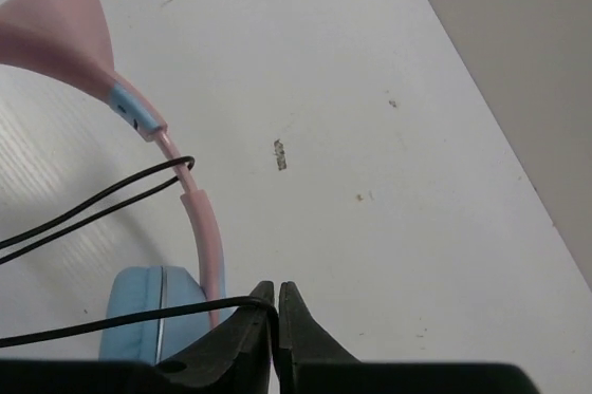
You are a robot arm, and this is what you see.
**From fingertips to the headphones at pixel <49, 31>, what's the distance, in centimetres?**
12.9

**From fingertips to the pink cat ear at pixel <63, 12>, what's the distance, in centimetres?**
13.4

